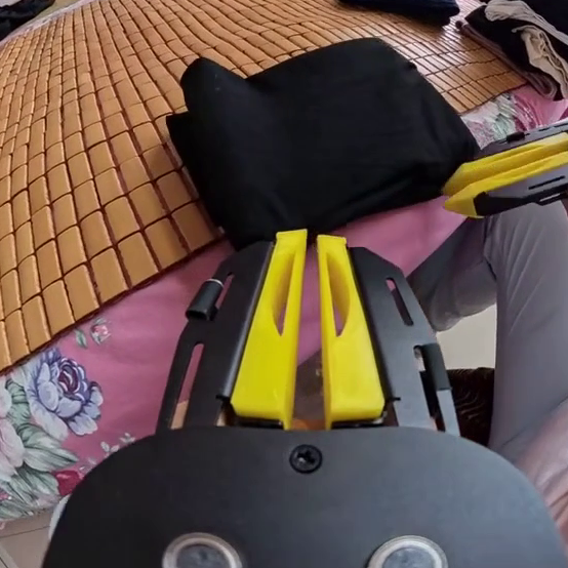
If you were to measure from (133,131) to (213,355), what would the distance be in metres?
0.333

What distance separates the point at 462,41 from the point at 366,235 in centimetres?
64.8

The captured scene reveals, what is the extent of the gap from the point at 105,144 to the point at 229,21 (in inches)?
15.22

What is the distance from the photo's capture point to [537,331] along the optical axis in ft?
1.009

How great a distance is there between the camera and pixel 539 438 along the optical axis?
26.1 centimetres

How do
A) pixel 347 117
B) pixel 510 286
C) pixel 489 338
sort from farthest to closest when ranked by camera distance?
1. pixel 489 338
2. pixel 510 286
3. pixel 347 117

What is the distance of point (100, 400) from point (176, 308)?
105 mm

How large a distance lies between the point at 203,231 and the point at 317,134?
146mm

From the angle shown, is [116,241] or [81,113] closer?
[116,241]

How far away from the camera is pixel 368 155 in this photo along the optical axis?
0.258 metres

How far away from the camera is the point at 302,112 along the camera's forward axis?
0.267 meters

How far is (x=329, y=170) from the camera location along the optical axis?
25.0cm

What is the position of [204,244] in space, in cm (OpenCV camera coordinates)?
(-7.0, -3.3, 24.7)

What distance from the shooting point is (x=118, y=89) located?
0.328 m

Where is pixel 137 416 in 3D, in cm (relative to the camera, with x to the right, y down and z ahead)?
(-12.1, 11.2, 21.4)

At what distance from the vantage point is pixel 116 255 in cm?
24.1

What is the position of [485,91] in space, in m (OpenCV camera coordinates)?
(0.362, -0.336, 0.358)

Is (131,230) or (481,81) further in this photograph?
(481,81)

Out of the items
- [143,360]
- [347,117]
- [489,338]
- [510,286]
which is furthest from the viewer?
[489,338]

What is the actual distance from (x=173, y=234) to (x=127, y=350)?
0.107 metres

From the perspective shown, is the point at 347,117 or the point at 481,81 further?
the point at 481,81

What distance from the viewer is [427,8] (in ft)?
1.325

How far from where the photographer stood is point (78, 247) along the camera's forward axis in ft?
0.793
